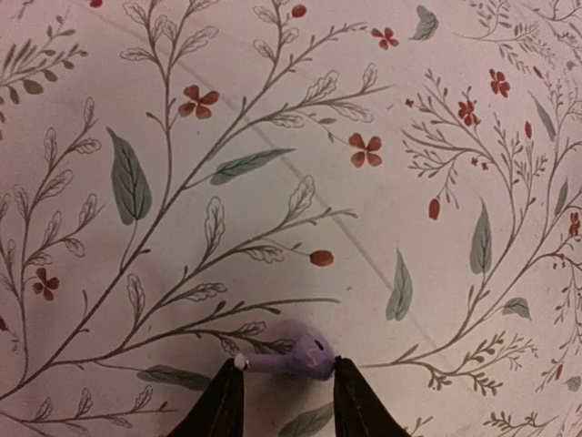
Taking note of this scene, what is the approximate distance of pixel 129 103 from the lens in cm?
9.7

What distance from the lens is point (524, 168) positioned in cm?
12.3

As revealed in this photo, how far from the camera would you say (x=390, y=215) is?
0.358 ft

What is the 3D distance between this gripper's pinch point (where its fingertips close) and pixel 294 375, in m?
0.008

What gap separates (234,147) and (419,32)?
0.102 m

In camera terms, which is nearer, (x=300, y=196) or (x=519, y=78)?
(x=300, y=196)

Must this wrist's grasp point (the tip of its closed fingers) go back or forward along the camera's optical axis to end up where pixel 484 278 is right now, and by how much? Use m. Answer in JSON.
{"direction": "forward", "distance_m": 0.021}

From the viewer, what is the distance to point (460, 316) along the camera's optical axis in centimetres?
11.2

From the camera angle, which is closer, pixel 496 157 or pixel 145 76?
pixel 145 76

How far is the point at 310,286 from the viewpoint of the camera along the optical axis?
10.3 centimetres

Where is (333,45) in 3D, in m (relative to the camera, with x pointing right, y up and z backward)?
(0.018, 0.067, -0.110)

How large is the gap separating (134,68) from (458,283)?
6.01 inches

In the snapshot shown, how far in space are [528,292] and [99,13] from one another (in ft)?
0.777

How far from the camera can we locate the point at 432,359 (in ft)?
0.356

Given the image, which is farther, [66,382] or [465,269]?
[465,269]

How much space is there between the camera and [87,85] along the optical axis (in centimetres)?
9.4

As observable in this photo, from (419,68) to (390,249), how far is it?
0.079 meters

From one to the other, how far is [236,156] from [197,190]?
17 millimetres

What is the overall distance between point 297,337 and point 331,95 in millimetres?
87

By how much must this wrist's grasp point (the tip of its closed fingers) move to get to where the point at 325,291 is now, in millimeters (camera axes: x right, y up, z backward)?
(12, 25, -10)

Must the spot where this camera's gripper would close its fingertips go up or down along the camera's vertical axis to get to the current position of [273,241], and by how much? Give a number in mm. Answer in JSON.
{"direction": "up", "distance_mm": 43}

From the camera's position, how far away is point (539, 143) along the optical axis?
0.127m

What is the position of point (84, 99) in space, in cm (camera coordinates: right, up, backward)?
(-7.7, 4.3, -9.4)

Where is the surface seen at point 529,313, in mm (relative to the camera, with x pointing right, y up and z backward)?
(122, -50, -119)

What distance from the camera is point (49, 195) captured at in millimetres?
90
